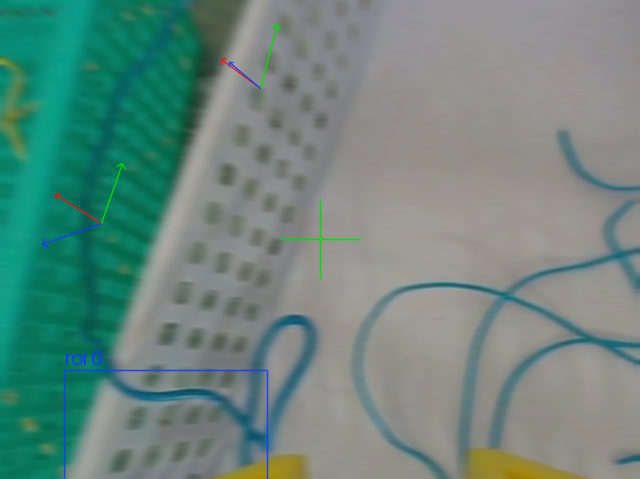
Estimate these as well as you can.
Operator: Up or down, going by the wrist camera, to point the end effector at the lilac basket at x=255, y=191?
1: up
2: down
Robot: 1
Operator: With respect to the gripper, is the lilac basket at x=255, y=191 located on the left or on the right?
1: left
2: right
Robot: 1
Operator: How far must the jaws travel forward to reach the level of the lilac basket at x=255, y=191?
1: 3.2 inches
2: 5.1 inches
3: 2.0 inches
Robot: 2
